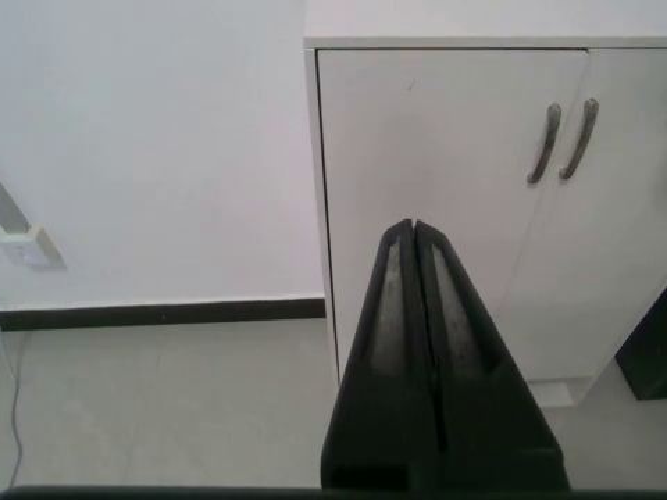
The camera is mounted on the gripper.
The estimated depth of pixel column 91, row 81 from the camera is 0.712m.
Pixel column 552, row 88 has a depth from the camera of 0.418m.
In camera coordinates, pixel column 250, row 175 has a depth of 0.829m.
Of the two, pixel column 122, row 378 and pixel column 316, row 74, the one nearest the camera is pixel column 316, row 74.
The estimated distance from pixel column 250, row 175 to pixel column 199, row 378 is 0.484m.
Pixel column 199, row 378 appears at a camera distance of 1.031m.
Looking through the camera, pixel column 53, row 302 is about 1.068m away.
